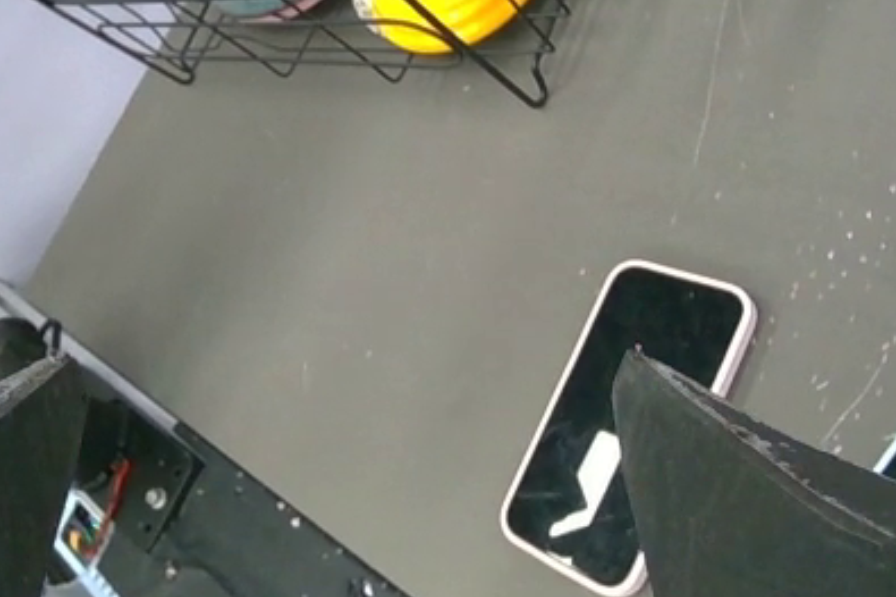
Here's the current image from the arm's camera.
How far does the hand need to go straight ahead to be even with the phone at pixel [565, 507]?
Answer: That'd be 95 millimetres.
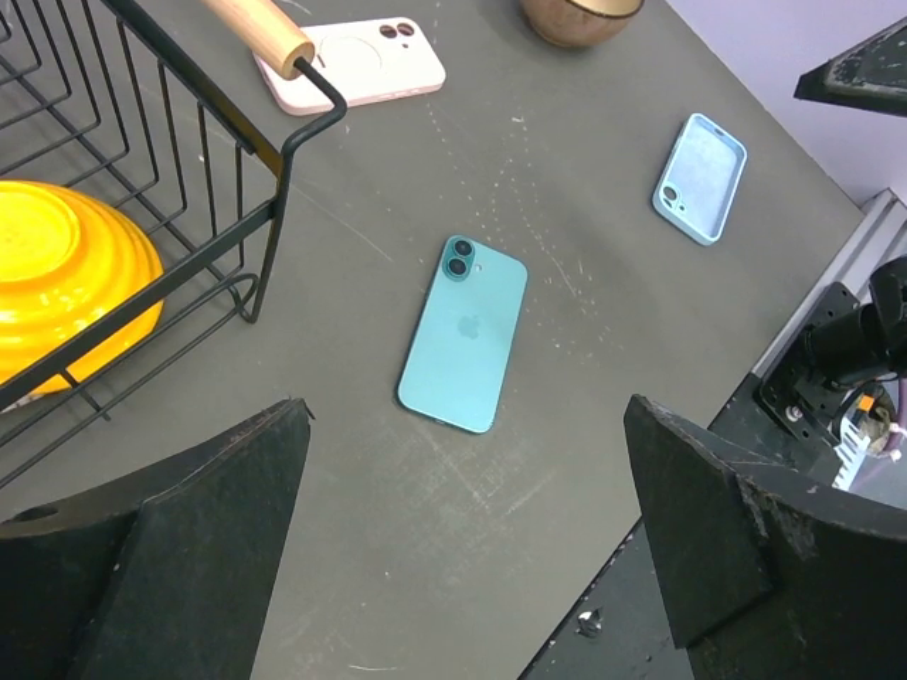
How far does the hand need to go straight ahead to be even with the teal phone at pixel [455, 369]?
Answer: That'd be 156 millimetres.
